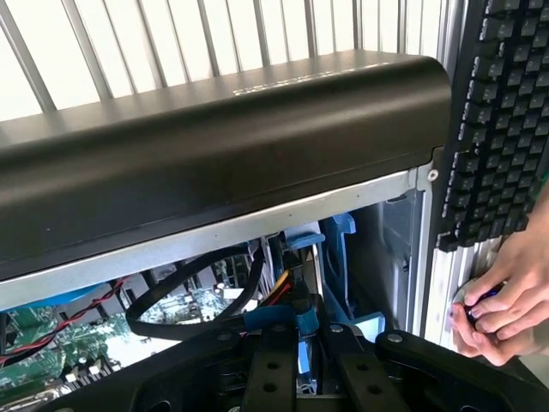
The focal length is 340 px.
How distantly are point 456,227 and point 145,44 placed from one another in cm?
35.2

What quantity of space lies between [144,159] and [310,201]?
2.34 inches

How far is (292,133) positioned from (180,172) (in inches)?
1.55

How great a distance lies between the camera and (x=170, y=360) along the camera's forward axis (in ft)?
0.293

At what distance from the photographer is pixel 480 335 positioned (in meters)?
0.435

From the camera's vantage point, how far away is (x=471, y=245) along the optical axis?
36.9 cm

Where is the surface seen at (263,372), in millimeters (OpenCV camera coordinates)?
(-3, 40, 81)

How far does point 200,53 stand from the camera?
24.9cm

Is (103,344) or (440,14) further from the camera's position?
(103,344)

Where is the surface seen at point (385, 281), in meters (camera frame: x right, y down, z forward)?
(0.069, 0.044, 0.209)

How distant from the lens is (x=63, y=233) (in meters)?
0.106

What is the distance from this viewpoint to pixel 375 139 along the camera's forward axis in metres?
0.122

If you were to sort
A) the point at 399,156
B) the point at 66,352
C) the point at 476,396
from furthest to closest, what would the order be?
the point at 66,352 → the point at 399,156 → the point at 476,396

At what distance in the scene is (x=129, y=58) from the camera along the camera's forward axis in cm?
23.9

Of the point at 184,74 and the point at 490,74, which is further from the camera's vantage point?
the point at 490,74

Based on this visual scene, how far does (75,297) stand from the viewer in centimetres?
12.4

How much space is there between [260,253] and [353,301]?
0.255ft

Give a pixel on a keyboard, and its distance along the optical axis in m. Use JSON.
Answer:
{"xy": [506, 111], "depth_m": 0.305}
